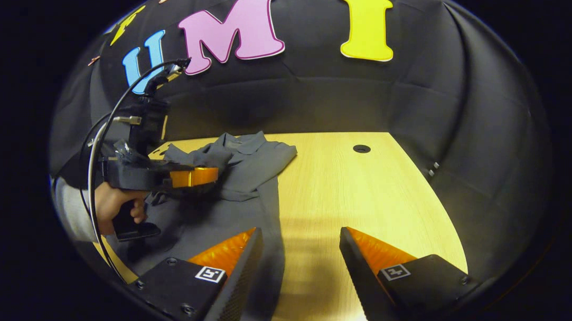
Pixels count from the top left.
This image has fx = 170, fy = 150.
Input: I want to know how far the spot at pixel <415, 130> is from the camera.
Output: 51.4 centimetres, roughly.
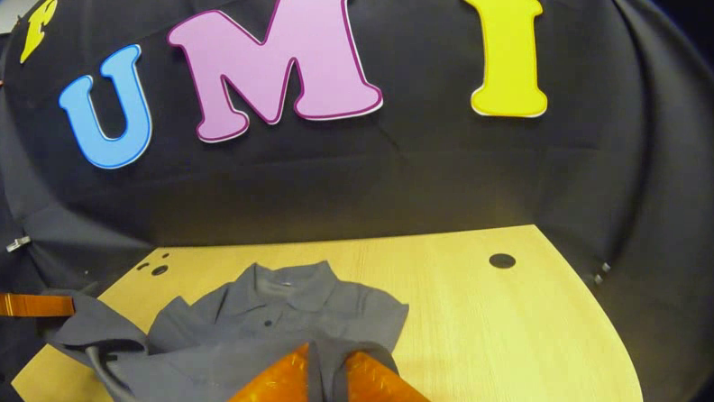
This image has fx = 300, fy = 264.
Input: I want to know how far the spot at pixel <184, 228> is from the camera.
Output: 63.3 centimetres, roughly.
